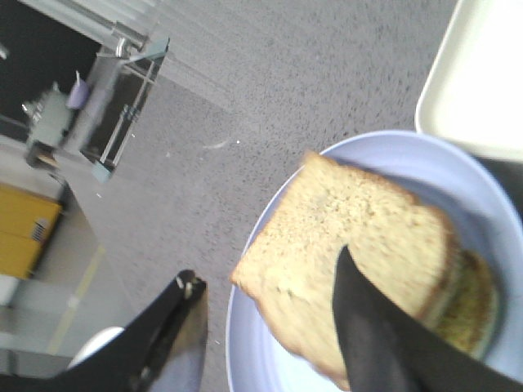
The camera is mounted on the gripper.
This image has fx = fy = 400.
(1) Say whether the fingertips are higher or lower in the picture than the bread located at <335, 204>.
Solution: Lower.
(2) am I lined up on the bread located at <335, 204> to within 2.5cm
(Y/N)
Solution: N.
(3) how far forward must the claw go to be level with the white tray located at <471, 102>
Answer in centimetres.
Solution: Roughly 16.4cm.
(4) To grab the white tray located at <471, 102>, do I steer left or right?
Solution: Right.
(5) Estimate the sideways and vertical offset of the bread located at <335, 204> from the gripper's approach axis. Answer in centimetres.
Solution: Right by 4.4cm / down by 2.7cm.
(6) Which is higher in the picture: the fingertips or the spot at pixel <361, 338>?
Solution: The fingertips.
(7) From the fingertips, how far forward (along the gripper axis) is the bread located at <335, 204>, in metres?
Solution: Roughly 0.132m.
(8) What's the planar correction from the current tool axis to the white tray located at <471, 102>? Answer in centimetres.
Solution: Right by 13.1cm / up by 3.0cm.
